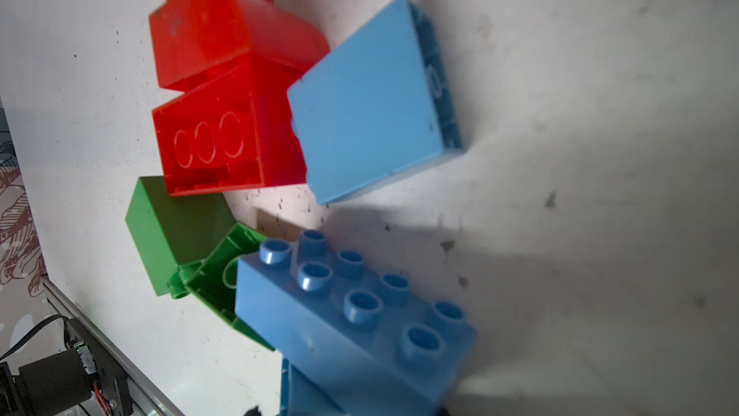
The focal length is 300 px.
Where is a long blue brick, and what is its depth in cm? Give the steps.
Pixel: (376, 344)
Endpoints: (268, 239), (444, 397)
Size in pixels = sqrt((444 - 268)^2 + (397 - 239)^2) = 237 px
Actual size ≈ 5.9 cm
Distance = focal length * actual size / size in pixels = 300 * 5.9 / 237 = 7.5 cm
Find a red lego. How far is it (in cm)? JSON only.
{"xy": [211, 24], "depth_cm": 7.5}
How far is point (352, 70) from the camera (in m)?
0.072
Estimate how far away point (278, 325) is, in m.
0.083
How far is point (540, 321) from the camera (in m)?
0.072
